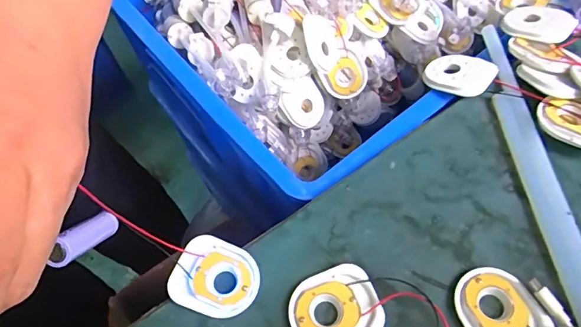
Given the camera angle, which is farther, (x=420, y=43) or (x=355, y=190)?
(x=420, y=43)

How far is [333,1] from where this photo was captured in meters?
0.475

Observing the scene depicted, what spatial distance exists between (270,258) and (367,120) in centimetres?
33.4

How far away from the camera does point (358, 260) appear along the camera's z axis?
306 mm

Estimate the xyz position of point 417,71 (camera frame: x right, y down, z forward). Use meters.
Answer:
(0.164, -0.119, 0.569)

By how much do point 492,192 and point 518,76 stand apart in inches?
4.26

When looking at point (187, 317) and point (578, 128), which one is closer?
point (187, 317)

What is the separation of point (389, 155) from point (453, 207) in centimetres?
6.3

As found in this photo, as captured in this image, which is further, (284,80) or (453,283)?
(284,80)

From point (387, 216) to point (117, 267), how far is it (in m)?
0.894

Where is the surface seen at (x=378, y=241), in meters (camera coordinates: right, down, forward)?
(0.062, 0.055, 0.311)

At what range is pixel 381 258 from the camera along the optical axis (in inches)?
12.01

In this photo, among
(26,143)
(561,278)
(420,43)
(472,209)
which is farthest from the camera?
(420,43)

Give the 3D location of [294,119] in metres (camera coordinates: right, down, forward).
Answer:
(0.004, -0.047, 0.474)

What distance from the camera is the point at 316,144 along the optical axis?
58.8 centimetres

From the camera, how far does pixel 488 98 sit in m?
0.373

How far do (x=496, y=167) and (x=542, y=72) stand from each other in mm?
93

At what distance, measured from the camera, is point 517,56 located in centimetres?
38.0

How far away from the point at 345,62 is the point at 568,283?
29.8 cm

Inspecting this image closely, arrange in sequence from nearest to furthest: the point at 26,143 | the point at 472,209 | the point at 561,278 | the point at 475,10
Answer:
the point at 26,143
the point at 561,278
the point at 472,209
the point at 475,10

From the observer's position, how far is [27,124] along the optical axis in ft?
0.386

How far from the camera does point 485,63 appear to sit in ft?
1.267

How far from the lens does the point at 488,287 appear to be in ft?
0.934
